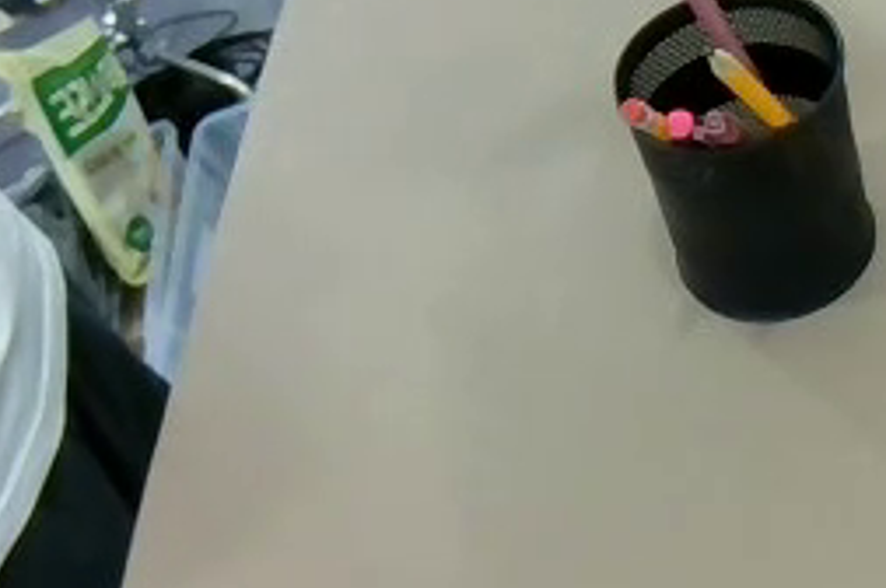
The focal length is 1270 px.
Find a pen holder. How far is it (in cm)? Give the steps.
Location: (772, 225)
Edge pixels: (655, 190), (850, 122)
Size in the image = sqrt((850 - 655)**2 + (190 - 122)**2) = 207 px
Actual size ~ 7.3 cm
Distance = focal length * actual size / size in the image = 1270 * 7.3 / 207 = 44.8 cm
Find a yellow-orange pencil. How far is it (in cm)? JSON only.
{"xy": [726, 68], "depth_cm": 41.7}
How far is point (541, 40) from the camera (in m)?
0.63
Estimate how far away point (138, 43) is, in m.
2.28
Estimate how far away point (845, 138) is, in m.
0.44
